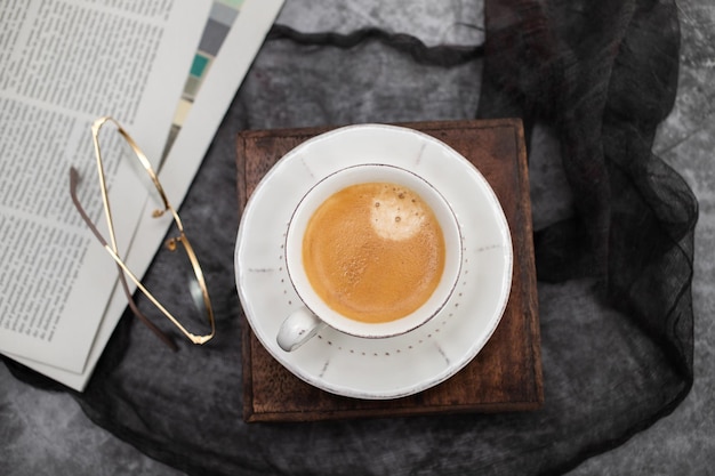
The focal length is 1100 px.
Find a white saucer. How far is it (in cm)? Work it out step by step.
Pixel: (390, 353)
Edge pixels: (255, 191), (490, 335)
Span in the image = sqrt((490 - 255)^2 + (335 - 191)^2) = 276 px
Real span: about 14.1 cm
Distance = focal length * real span / span in the image = 1100 * 14.1 / 276 = 56.2 cm
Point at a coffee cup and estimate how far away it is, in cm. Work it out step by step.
Pixel: (370, 255)
Edge pixels: (279, 341), (436, 191)
Span in the image = sqrt((436 - 279)^2 + (341 - 191)^2) = 217 px
Real span: about 10.8 cm
Distance = focal length * real span / span in the image = 1100 * 10.8 / 217 = 54.7 cm
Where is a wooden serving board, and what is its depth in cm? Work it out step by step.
Pixel: (499, 354)
Edge pixels: (307, 420), (527, 164)
Span in the image = sqrt((527 - 307)^2 + (420 - 164)^2) = 338 px
Real span: about 18.3 cm
Distance = focal length * real span / span in the image = 1100 * 18.3 / 338 = 59.6 cm
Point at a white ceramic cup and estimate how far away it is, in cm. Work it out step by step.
Pixel: (311, 298)
Edge pixels: (279, 344), (434, 188)
Span in the image = sqrt((434 - 279)^2 + (344 - 188)^2) = 220 px
Real span: about 10.7 cm
Distance = focal length * real span / span in the image = 1100 * 10.7 / 220 = 53.5 cm
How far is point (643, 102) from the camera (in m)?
0.650
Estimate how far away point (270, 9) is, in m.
0.686
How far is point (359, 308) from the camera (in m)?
0.540
